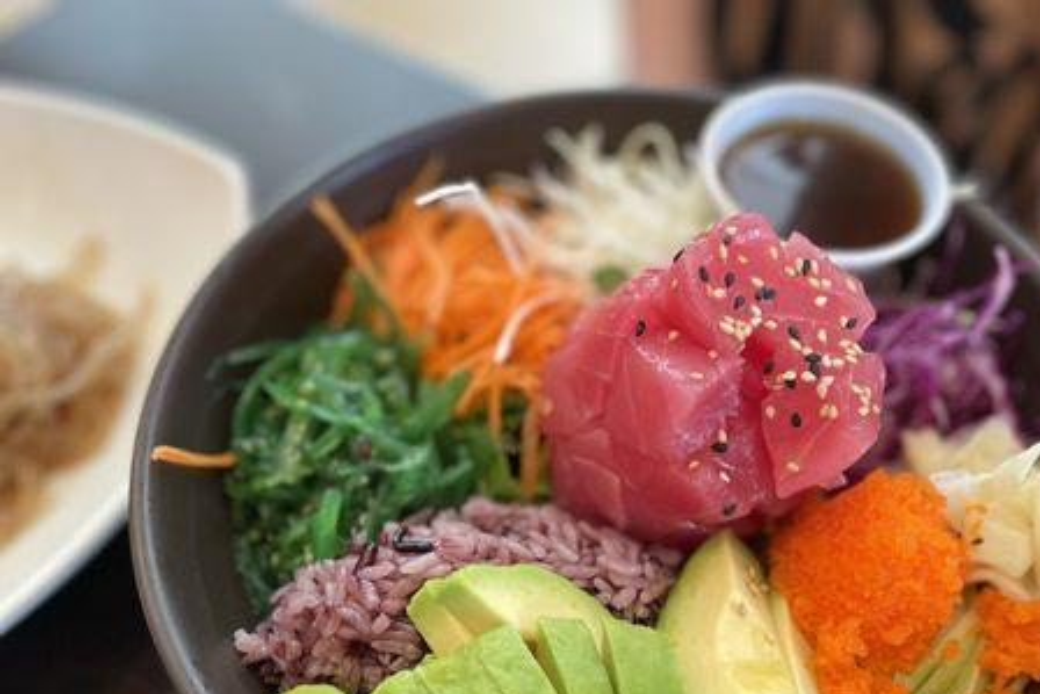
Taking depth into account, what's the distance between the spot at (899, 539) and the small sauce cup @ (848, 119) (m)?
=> ~0.14 metres
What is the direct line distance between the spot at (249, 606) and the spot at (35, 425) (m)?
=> ~0.11 metres
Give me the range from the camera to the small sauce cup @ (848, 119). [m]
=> ~0.48 metres
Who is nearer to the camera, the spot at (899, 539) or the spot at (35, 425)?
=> the spot at (899, 539)
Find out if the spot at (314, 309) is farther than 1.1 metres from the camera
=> no
